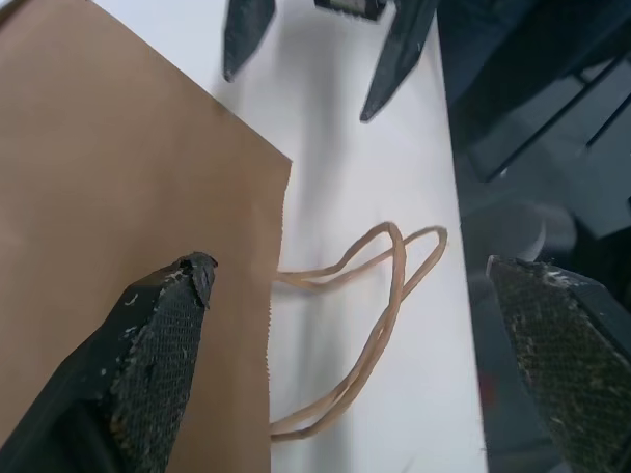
Point (44, 52) has a depth from the camera of 12.3 centimetres.
The scene depth at point (313, 369) is 19.8 centimetres.
The nearer to the camera, of point (165, 409) and point (508, 285), is point (165, 409).
The depth of point (185, 100) is 15.9 centimetres.
Of point (334, 141) and point (149, 301), nearest the camera position is point (149, 301).
The Euclidean distance from point (508, 285) to point (334, 141) measures 19.9 centimetres.
Point (44, 52) and point (185, 100) sit about 4.8 centimetres from each other.
